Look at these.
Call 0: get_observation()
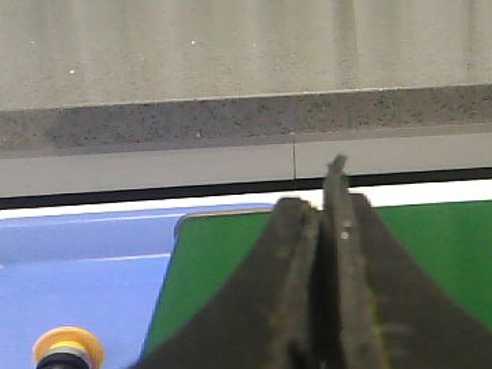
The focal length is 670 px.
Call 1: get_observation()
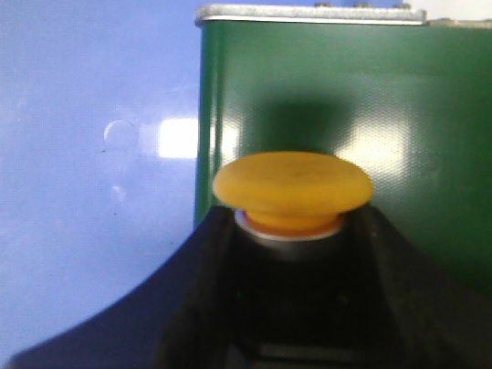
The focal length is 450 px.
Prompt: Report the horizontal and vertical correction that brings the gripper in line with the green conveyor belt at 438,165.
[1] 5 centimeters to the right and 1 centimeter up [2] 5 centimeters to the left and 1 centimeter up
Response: [1] 5 centimeters to the right and 1 centimeter up

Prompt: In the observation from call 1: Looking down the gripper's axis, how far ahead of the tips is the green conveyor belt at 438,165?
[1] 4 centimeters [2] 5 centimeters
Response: [1] 4 centimeters

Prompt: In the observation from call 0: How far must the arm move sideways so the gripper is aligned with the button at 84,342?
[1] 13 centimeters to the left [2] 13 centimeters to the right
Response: [1] 13 centimeters to the left

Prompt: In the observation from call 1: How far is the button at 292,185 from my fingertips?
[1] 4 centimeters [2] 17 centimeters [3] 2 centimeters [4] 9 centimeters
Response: [3] 2 centimeters

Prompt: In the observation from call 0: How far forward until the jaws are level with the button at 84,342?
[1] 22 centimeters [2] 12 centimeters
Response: [1] 22 centimeters

